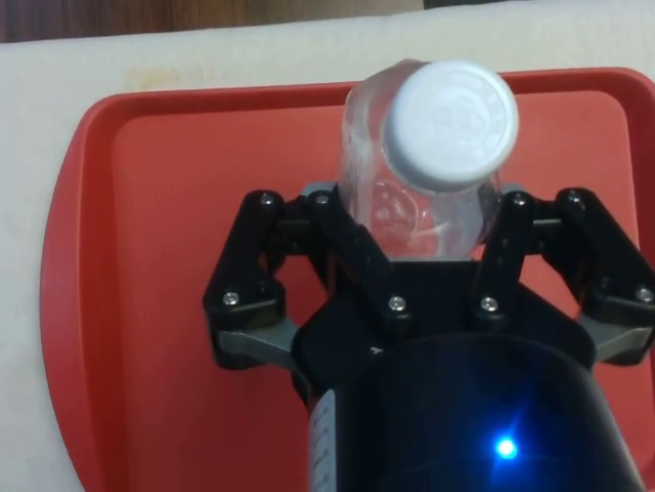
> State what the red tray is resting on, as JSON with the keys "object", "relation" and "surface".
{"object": "red tray", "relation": "on", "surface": "pale surface"}
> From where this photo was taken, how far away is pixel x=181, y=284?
37.8 cm
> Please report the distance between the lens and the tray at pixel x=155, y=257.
37.8 cm
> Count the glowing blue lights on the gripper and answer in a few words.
One blue light
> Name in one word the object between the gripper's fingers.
Bottle
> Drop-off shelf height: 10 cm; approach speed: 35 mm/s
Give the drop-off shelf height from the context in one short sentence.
The drop-off shelf height is 10 cm.
